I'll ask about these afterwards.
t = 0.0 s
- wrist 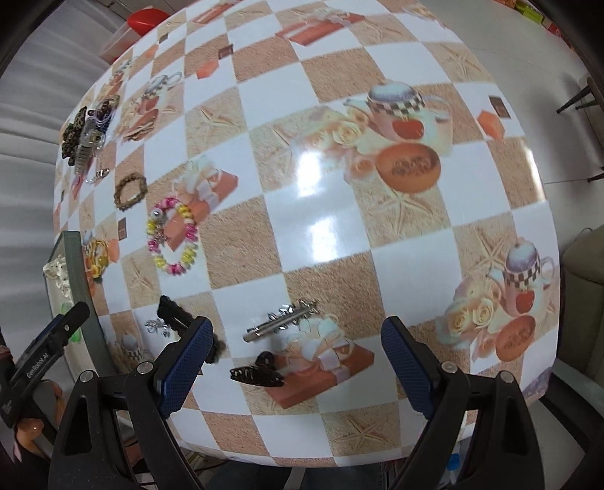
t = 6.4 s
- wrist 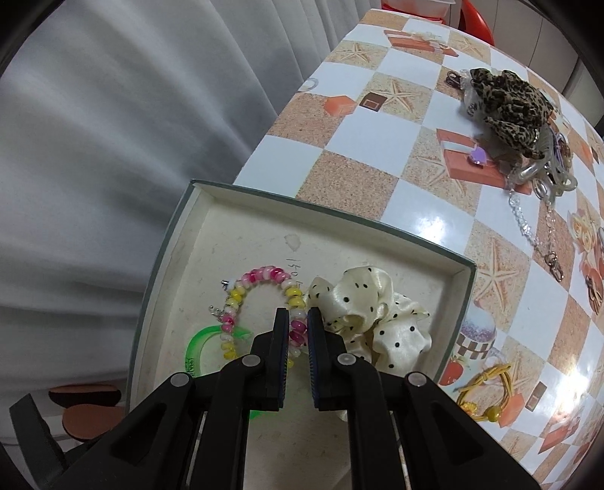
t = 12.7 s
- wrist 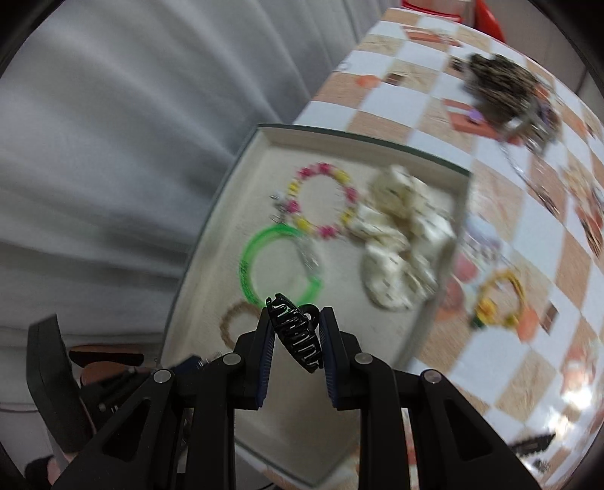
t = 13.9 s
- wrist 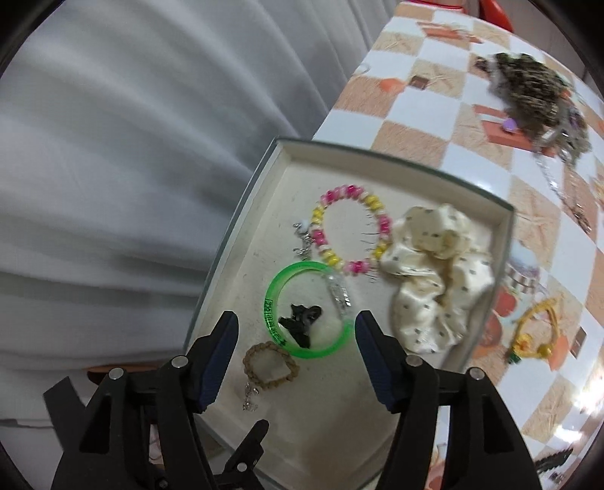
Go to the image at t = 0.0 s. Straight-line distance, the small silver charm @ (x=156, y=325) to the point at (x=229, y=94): 255 mm.
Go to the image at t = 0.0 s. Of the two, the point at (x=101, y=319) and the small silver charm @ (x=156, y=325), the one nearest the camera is the small silver charm @ (x=156, y=325).
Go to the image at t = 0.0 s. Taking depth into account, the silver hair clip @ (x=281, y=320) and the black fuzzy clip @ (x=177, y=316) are 105 mm apart.
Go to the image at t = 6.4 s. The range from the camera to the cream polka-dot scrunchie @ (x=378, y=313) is 118 mm.
